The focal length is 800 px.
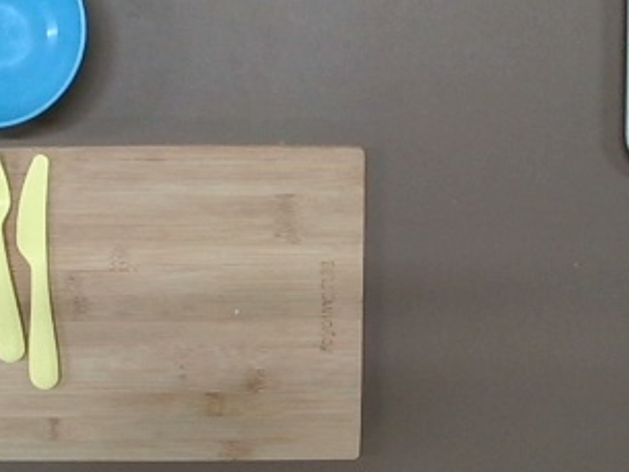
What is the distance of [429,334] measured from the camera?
62.1cm

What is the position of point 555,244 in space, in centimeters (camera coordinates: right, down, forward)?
(18.2, 0.6, 61.9)

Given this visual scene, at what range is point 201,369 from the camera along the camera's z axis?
0.597 m

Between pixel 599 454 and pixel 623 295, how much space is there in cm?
12.8

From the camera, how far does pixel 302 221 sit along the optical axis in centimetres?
58.6

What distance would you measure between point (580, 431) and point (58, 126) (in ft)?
1.524

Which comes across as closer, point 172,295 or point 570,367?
point 172,295

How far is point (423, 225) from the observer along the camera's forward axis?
609mm

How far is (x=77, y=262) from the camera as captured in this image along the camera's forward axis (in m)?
0.578

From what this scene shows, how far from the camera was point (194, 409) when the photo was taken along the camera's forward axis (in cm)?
60.1

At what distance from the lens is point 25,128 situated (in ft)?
1.888

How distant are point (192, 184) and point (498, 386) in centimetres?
28.2

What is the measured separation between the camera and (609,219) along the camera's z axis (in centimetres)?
61.9

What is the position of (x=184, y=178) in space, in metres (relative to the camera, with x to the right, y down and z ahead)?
(-0.095, -0.042, 0.576)

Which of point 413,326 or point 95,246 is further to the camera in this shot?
point 413,326

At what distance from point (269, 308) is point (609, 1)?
33.7 centimetres

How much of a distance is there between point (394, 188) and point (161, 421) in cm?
24.8

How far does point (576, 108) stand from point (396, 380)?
0.806 ft

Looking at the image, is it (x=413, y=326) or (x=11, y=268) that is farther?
(x=413, y=326)

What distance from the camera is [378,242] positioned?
1.995 ft

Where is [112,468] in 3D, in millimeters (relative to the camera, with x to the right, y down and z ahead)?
(-158, 182, 617)
